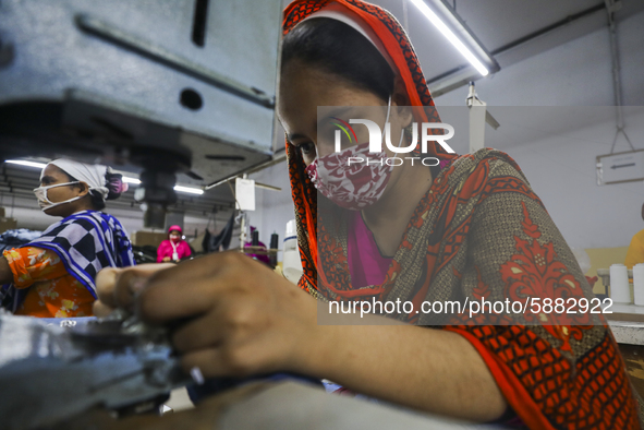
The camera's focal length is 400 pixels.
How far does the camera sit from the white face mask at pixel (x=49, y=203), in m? Roughly 1.032 m from the viewpoint.
